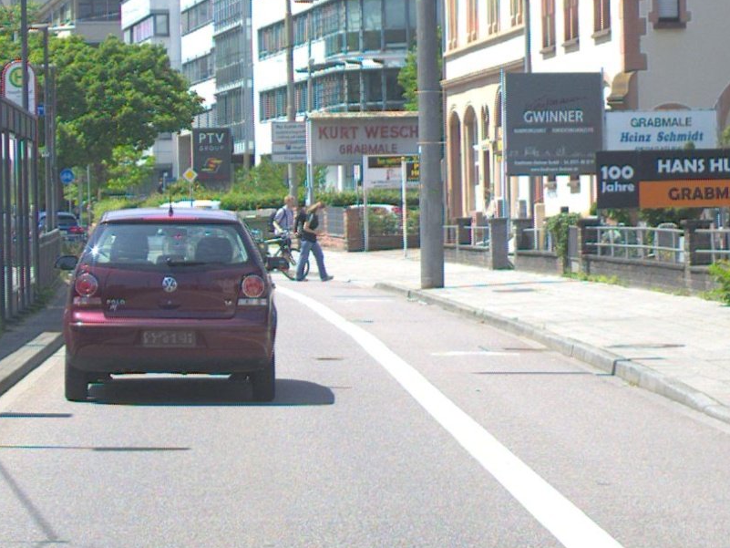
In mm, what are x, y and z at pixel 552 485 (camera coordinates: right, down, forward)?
(987, 1105, 16496)

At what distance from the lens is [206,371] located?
74.7ft

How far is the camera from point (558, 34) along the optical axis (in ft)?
259

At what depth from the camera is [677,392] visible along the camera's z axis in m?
25.3

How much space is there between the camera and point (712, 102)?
6732cm

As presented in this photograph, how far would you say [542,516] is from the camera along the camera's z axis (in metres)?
14.9

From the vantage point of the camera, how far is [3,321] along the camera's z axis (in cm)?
3101

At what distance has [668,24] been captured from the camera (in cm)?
6708

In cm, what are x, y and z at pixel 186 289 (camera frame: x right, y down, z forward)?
(-131, 11, 2278)

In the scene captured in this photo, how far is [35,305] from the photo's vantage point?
118 feet

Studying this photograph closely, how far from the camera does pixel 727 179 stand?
54.3 metres
